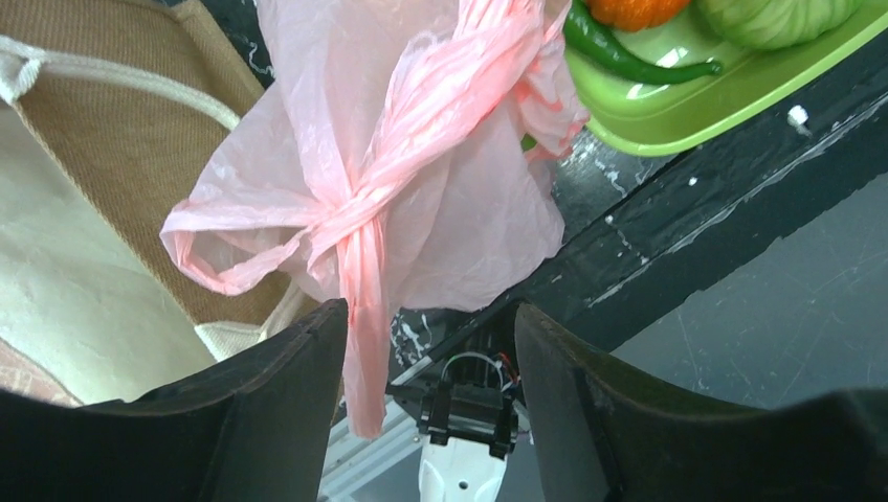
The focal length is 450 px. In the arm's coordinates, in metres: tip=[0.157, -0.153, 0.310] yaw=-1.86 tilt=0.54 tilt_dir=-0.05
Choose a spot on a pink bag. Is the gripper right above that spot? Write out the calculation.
Pink bag: pixel (371, 190)
Where the gripper would land: (454, 233)
Offset right in the image ≈ -0.025 m
Offset up in the image ≈ 0.033 m
Image right, in the arm's axes = (cos(yaw), sin(yaw)) = (cos(-1.86), sin(-1.86)) = (-0.285, -0.958)
Image up, in the arm's axes = (-sin(yaw), cos(yaw)) = (0.958, -0.285)
Move = offset right × image right + offset up × image up = -0.025 × (-0.285, -0.958) + 0.033 × (0.958, -0.285) = (0.039, 0.015) m
Goal = tip + move = (0.157, -0.153) + (0.039, 0.015) = (0.196, -0.138) m
Distance to move = √(0.039² + 0.015²) = 0.042 m
Lined up (within 0.02 m)? 0.042 ≥ 0.02, so no
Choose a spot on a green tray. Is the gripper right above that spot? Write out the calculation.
Green tray: pixel (651, 120)
Where the gripper would land: (454, 233)
Offset right in the image ≈ 0.142 m
Offset up in the image ≈ 0.044 m
Image right, in the arm's axes = (cos(yaw), sin(yaw)) = (cos(-1.86), sin(-1.86)) = (-0.285, -0.958)
Image up, in the arm's axes = (-sin(yaw), cos(yaw)) = (0.958, -0.285)
Move = offset right × image right + offset up × image up = 0.142 × (-0.285, -0.958) + 0.044 × (0.958, -0.285) = (0.002, -0.149) m
Goal = tip + move = (0.157, -0.153) + (0.002, -0.149) = (0.159, -0.302) m
Distance to move = √(0.002² + (-0.149)²) = 0.149 m
Lined up (within 0.02 m)? 0.149 ≥ 0.02, so no
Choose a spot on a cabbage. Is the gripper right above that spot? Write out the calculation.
Cabbage: pixel (766, 25)
Where the gripper would land: (454, 233)
Offset right in the image ≈ 0.188 m
Offset up in the image ≈ 0.108 m
Image right, in the arm's axes = (cos(yaw), sin(yaw)) = (cos(-1.86), sin(-1.86)) = (-0.285, -0.958)
Image up, in the arm's axes = (-sin(yaw), cos(yaw)) = (0.958, -0.285)
Move = offset right × image right + offset up × image up = 0.188 × (-0.285, -0.958) + 0.108 × (0.958, -0.285) = (0.050, -0.211) m
Goal = tip + move = (0.157, -0.153) + (0.050, -0.211) = (0.207, -0.364) m
Distance to move = √(0.050² + (-0.211)²) = 0.217 m
Lined up (within 0.02 m)? 0.217 ≥ 0.02, so no
